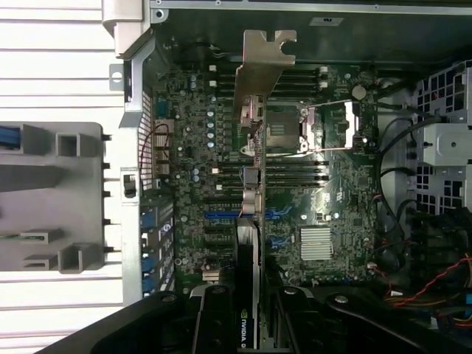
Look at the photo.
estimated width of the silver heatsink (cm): 4.2
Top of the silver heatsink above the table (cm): 2.2
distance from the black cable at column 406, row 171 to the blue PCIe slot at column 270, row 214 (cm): 21.1
